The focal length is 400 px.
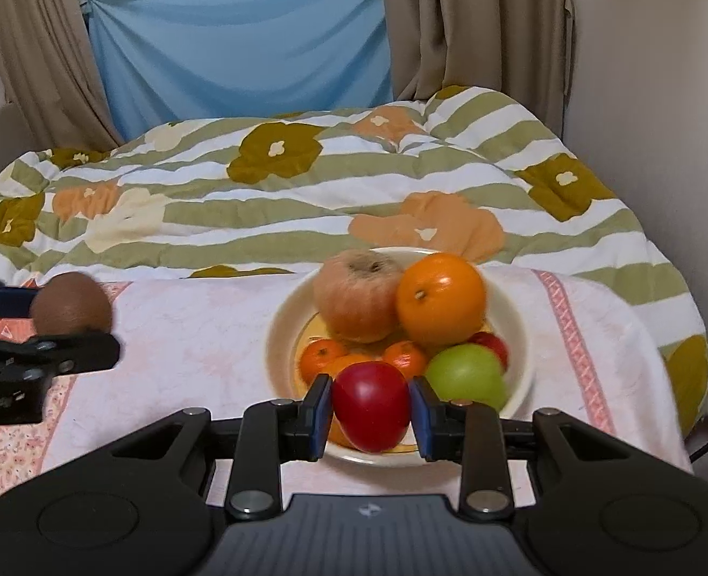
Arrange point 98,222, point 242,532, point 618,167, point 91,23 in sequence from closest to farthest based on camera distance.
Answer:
point 242,532 → point 98,222 → point 618,167 → point 91,23

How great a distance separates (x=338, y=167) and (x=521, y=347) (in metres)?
0.668

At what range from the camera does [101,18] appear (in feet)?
3.517

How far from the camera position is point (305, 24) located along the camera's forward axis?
121.0cm

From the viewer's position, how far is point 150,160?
111.6 centimetres

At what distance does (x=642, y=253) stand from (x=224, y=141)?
41.12 inches

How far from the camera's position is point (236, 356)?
1.066 feet

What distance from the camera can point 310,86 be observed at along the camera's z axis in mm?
1368

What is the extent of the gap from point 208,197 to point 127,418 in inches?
26.91

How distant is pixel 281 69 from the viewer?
1319 millimetres

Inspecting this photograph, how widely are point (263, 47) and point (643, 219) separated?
1374mm

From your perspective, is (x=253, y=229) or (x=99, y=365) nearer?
(x=99, y=365)

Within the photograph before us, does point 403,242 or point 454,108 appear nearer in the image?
point 403,242

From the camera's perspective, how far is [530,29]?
1.050 metres

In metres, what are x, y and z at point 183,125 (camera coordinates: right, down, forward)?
(-0.558, -0.527, 1.153)

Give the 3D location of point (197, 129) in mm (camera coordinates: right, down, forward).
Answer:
(-488, -490, 1112)

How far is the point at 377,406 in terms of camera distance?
0.416ft

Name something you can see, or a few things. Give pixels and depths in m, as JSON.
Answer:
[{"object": "cream bowl", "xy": [282, 335], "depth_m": 0.310}, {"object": "pale apple", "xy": [356, 294], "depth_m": 0.275}, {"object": "red apple", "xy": [372, 414], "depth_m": 0.126}, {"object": "green apple", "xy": [464, 376], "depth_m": 0.231}, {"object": "kiwi", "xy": [70, 303], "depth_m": 0.160}]
